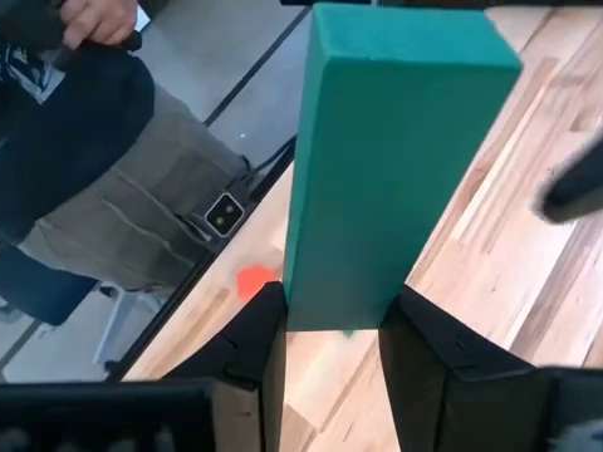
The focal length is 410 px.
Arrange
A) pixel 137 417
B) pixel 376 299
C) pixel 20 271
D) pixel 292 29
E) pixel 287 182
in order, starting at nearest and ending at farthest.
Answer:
pixel 137 417
pixel 376 299
pixel 287 182
pixel 20 271
pixel 292 29

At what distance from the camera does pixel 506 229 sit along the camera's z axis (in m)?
0.376

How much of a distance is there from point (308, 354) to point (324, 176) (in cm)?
34.5

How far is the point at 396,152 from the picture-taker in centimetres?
6.0

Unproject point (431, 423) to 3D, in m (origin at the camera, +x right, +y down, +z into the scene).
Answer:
(0.021, 0.032, 0.065)

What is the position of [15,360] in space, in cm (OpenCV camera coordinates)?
(-144.3, 68.1, 198.1)

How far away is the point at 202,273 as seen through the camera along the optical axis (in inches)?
19.70

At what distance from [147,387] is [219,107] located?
258.1 cm

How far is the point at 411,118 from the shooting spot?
5.6cm

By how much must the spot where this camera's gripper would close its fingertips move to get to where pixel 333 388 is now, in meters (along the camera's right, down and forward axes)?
(0.021, 0.124, 0.248)

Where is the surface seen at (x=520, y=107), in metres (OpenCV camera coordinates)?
(0.235, -0.127, 0.442)

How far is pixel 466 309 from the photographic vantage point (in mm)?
351

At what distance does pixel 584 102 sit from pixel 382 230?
0.453m

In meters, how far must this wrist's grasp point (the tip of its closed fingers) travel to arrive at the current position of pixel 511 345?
0.275

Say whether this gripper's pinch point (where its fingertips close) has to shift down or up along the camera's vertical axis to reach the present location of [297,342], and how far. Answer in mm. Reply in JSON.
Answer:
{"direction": "down", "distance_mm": 94}

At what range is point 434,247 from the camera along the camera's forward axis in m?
0.393

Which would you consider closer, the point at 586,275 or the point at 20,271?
the point at 586,275

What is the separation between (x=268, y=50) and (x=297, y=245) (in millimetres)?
2758

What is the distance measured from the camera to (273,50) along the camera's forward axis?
2576 mm

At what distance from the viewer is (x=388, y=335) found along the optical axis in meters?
0.082

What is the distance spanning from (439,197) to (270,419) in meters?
0.049

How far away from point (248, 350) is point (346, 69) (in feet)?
0.150

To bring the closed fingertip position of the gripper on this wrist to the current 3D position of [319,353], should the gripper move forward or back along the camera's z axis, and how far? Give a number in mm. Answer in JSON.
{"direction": "forward", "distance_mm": 270}

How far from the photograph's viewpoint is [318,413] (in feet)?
1.152

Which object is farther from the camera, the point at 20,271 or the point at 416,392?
the point at 20,271

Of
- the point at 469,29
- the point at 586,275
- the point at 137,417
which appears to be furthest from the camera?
the point at 586,275

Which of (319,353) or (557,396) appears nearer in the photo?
(557,396)
